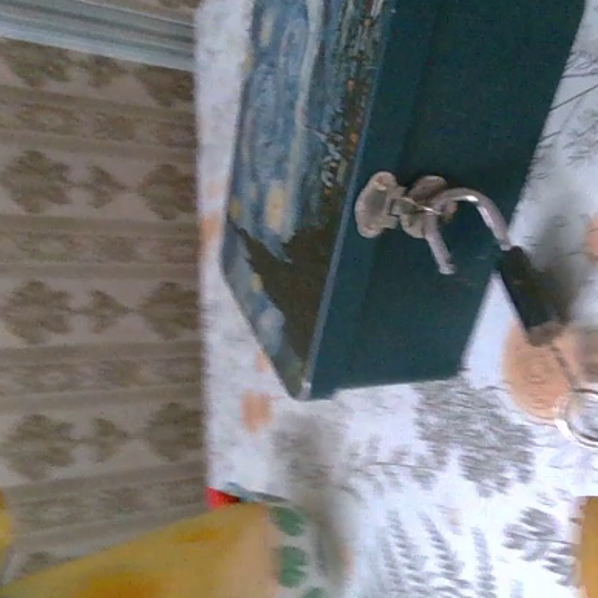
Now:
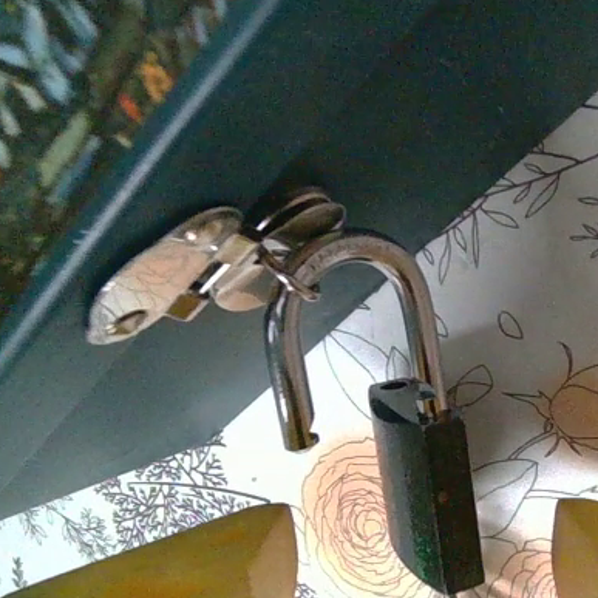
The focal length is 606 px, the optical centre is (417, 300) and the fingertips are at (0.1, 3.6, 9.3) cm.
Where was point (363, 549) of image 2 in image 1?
[538, 383]
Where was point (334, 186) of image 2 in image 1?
[432, 171]
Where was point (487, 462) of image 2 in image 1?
[572, 293]
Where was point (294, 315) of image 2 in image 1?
[435, 224]
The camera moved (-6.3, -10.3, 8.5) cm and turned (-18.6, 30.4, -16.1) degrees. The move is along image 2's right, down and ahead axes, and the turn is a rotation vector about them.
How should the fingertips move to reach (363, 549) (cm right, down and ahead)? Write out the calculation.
Match in image 1: (538, 383)
Lens distortion: small
Without the rotation = (538, 383) rotated by (18.6, -30.4, 16.1) degrees = (208, 165)
Disparity in y = 165 - 549 = -384 px
Pixels from centre = 165 - 300 = -135 px
Depth = (focal length · move down - pixels from centre · move ahead) / disparity = (606 · (-10.3) - (-135) · 8.5) / (-384) = (-6241.8 - (-1147.5)) / (-384) = -5094.3 / (-384) = 13.3 cm
Right of the camera = (x - centre x) · depth / focal length = (363 - 417) · 13.3 / 606 = -1.2 cm
Down from the camera = (y - centre y) · depth / focal length = (549 - 300) · 13.3 / 606 = 5.5 cm
From the fingertips = (right, down, depth) - fingertips = (-1.2, 5.5, 13.3) - (0.1, 3.6, 9.3) = (-1.3, 1.9, 4.0) cm
Between the fingers? no
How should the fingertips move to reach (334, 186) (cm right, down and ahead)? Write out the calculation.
Match in image 1: (432, 171)
Lens distortion: small
Without the rotation = (432, 171) rotated by (18.6, -30.4, 16.1) degrees = (142, -137)
Disparity in y = -137 - 186 = -323 px
Pixels from centre = -137 - 300 = -437 px
Depth = (focal length · move down - pixels from centre · move ahead) / disparity = (606 · (-10.3) - (-437) · 8.5) / (-323) = (-6241.8 - (-3714.5)) / (-323) = -2527.3 / (-323) = 7.8 cm
Right of the camera = (x - centre x) · depth / focal length = (334 - 417) · 7.8 / 606 = -1.1 cm
Down from the camera = (y - centre y) · depth / focal length = (186 - 300) · 7.8 / 606 = -1.5 cm
From the fingertips = (right, down, depth) - fingertips = (-1.1, -1.5, 7.8) - (0.1, 3.6, 9.3) = (-1.2, -5.1, -1.5) cm
Between the fingers? no
